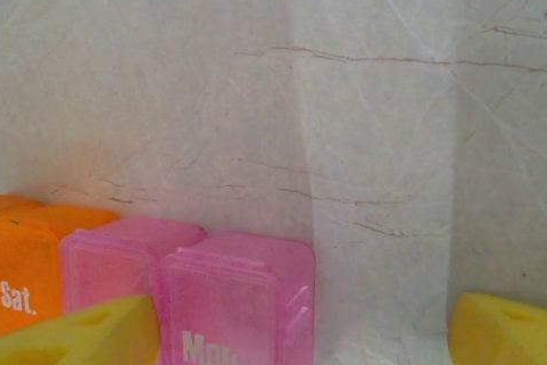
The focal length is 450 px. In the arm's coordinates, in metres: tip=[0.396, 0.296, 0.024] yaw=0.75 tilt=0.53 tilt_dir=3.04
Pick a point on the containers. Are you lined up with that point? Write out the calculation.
Containers: at (224, 331)
Going straight down, the gripper lands at: (304, 317)
Error right in the picture ≈ -0.013 m
Error up in the picture ≈ 0.000 m
Picture right, in the arm's axes = (cos(yaw), sin(yaw)) = (cos(0.75), sin(0.75)) = (0.732, 0.682)
Picture up, in the arm's axes = (-sin(yaw), cos(yaw)) = (-0.682, 0.732)
Move = error right × picture right + error up × picture up = -0.013 × (0.732, 0.682) + 0.000 × (-0.682, 0.732) = (-0.010, -0.009) m
Goal = tip + move = (0.396, 0.296) + (-0.010, -0.009) = (0.386, 0.287) m
Length of the move = √((-0.010)² + (-0.009)²) = 0.013 m
Lined up (within 0.02 m)? 0.013 < 0.02, so yes
